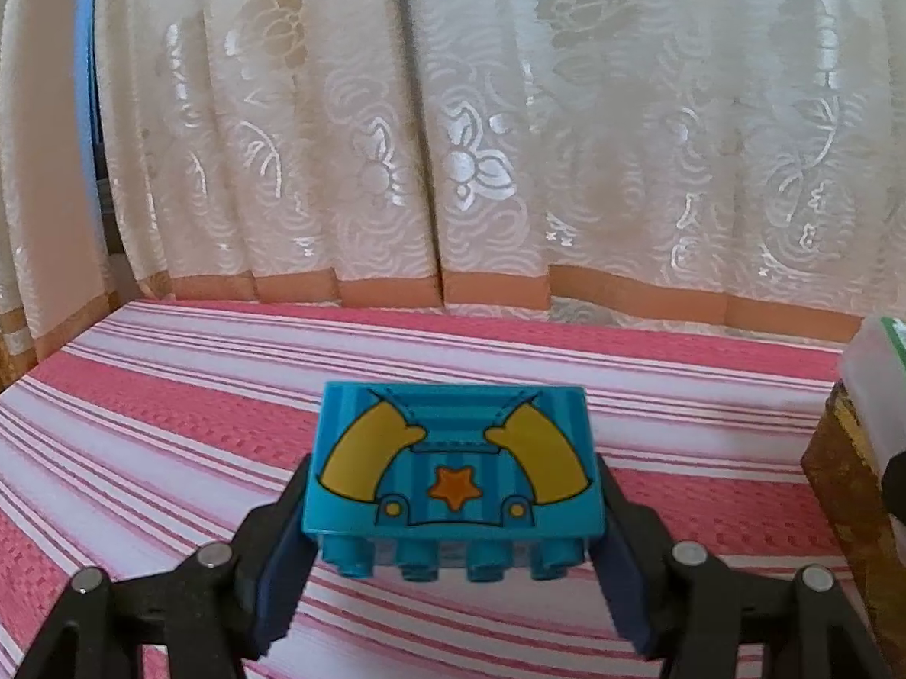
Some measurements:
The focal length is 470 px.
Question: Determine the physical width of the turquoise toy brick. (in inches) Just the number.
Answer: 1.6

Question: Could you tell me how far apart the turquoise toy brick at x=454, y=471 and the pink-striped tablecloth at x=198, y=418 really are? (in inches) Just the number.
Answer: 9.8

